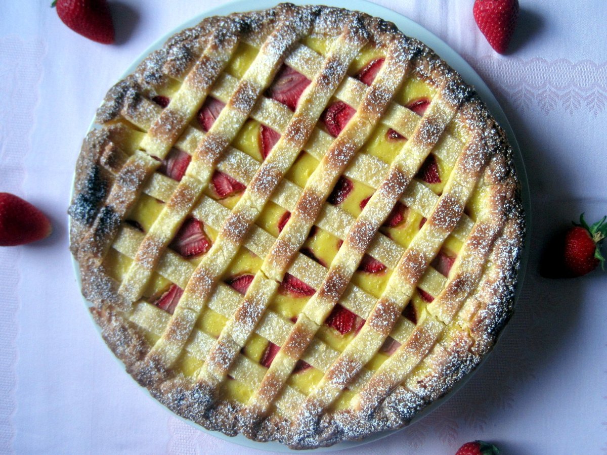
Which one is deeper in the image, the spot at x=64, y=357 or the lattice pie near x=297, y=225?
spot at x=64, y=357
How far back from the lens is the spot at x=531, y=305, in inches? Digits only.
15.6
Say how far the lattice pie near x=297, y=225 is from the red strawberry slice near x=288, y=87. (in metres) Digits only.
0.084
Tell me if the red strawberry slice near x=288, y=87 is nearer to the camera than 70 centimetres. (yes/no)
Yes
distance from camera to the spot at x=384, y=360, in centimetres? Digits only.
35.4
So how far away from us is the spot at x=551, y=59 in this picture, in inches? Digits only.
15.8
